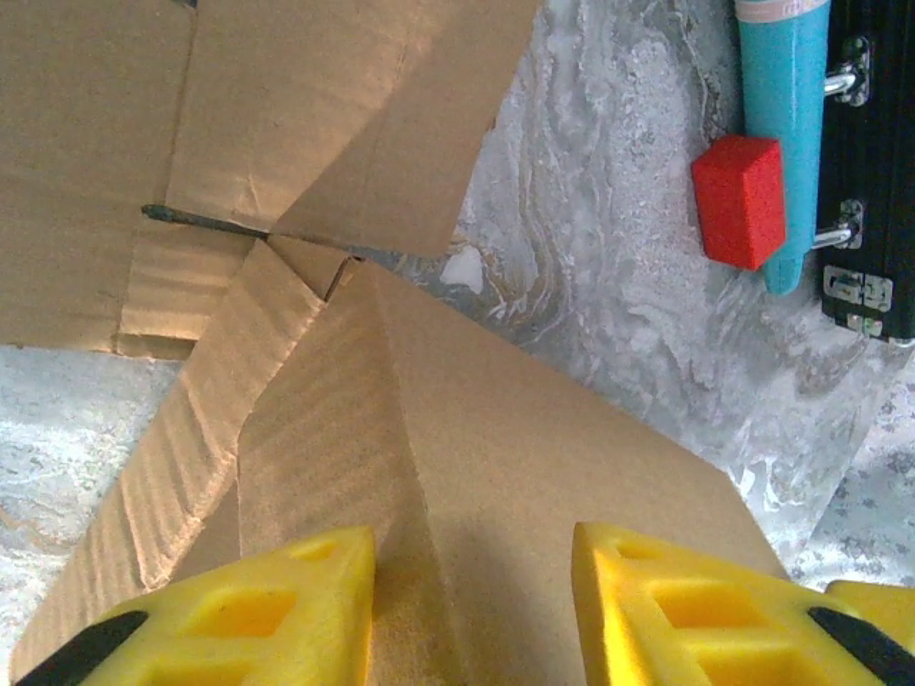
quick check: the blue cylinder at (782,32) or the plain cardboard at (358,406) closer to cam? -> plain cardboard
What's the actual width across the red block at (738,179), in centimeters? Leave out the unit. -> 4.1
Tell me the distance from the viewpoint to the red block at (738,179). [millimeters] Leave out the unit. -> 261
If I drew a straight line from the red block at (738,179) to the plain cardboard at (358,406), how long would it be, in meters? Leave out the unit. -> 0.226
